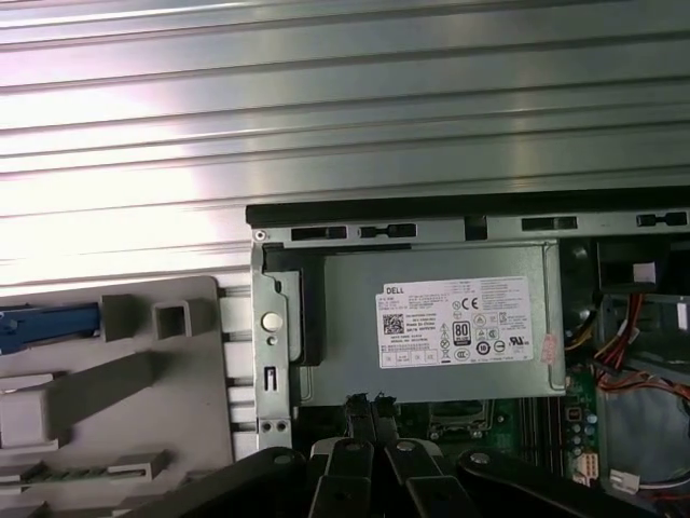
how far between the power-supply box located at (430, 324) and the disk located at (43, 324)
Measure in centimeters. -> 24.7 cm
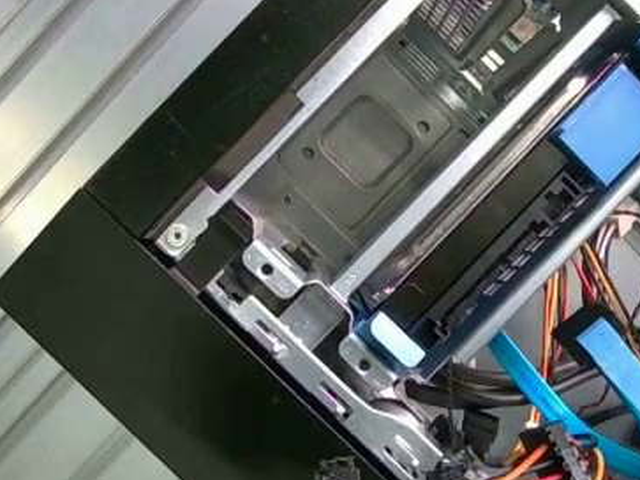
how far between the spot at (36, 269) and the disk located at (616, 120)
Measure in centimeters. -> 15.3 cm
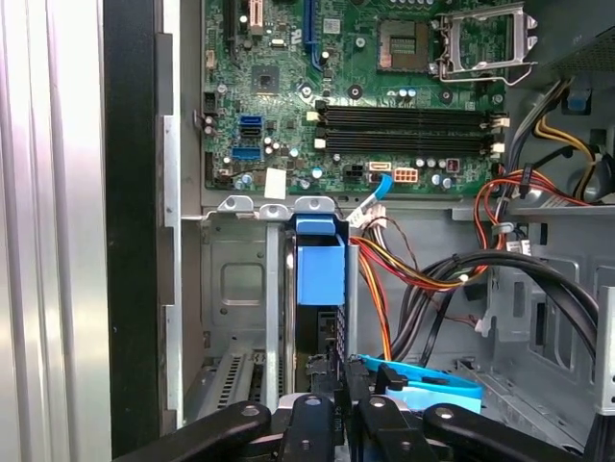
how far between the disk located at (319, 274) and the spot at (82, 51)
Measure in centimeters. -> 28.7 cm
